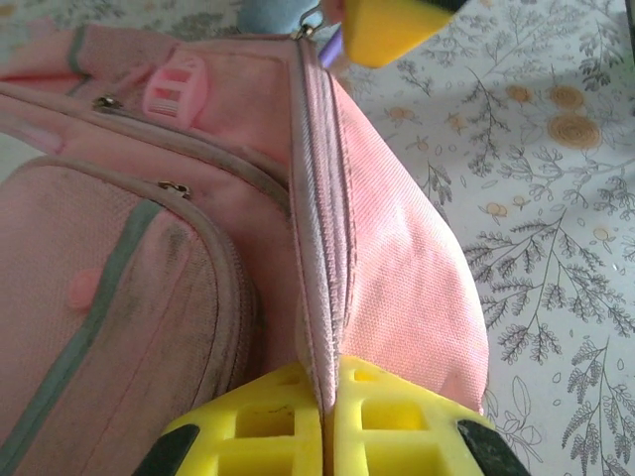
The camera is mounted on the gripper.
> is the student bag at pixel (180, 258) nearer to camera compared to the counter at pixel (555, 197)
yes
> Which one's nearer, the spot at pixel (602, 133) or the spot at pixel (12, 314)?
spot at pixel (12, 314)
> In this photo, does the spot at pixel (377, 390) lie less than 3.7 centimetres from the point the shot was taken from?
no
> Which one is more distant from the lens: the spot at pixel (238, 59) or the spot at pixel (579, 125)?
spot at pixel (579, 125)
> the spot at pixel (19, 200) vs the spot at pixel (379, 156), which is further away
spot at pixel (19, 200)
